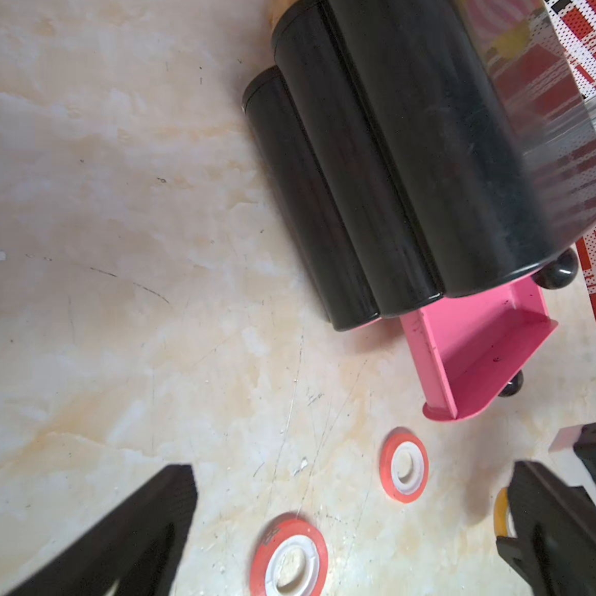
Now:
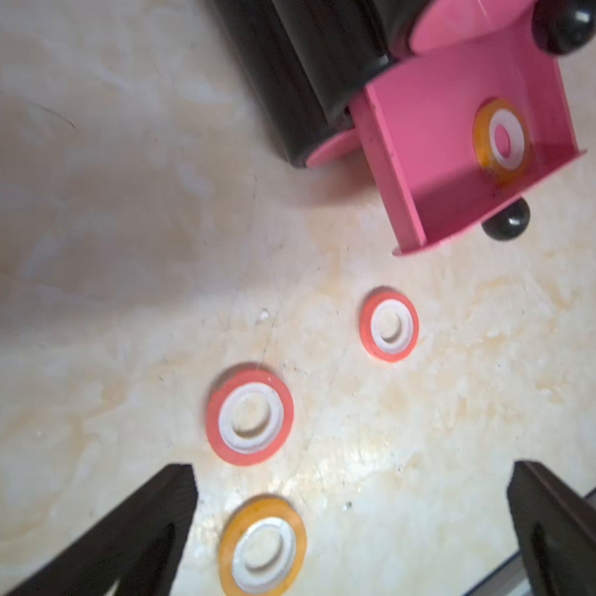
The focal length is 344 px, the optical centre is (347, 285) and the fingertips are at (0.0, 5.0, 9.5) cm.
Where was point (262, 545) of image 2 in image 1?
out of view
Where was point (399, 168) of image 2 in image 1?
[438, 357]
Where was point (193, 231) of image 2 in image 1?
[252, 387]
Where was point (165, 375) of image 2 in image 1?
[219, 531]
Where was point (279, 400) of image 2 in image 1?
[315, 551]
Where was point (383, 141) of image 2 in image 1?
[428, 337]
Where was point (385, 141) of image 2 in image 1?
[430, 338]
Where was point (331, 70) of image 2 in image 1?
[395, 300]
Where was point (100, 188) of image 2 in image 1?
[183, 354]
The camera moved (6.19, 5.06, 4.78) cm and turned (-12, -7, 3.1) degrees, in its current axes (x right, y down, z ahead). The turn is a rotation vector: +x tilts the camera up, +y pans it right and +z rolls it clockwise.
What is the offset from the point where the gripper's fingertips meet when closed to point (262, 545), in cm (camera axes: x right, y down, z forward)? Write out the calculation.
Match in image 1: out of view, so can't triangulate
Depth: about 22.0 cm
Right of the camera: about -5.5 cm
Down from the camera: about 15.6 cm
From the fingertips = (right, down, depth) - fingertips = (-5.5, 15.6, 22.0) - (0.0, 5.0, 9.5) = (-5.5, 10.6, 12.5) cm
Between the fingers? no
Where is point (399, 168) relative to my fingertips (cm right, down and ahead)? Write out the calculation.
Match in image 1: (438, 357)
Lens distortion: small, but non-square pixels can throw off triangulation
Depth: about 16.7 cm
Right of the camera: about 2.5 cm
Down from the camera: about -5.3 cm
From the fingertips = (right, down, depth) - fingertips = (2.5, -5.3, 16.7) - (0.0, 5.0, 9.5) = (2.5, -10.3, 7.2) cm
Between the fingers? no
